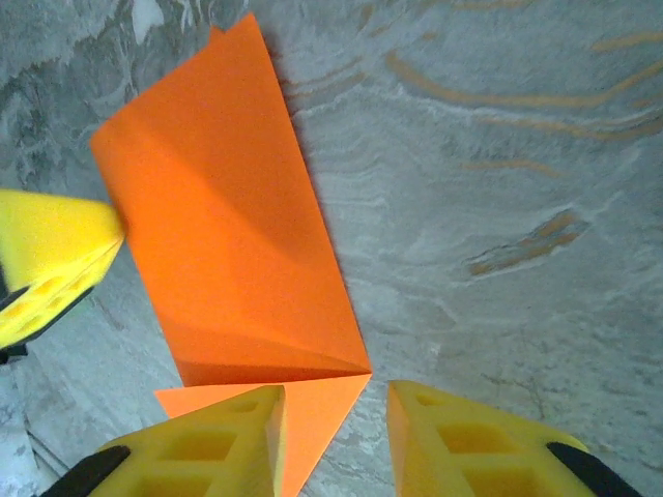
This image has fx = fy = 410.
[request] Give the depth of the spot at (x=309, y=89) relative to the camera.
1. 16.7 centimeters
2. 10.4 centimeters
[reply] 2.
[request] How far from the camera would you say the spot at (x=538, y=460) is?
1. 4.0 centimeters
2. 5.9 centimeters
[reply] 2.
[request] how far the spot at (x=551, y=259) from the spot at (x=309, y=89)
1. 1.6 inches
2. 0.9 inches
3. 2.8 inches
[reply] 3.
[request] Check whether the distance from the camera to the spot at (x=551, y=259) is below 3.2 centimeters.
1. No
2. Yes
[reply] 1.
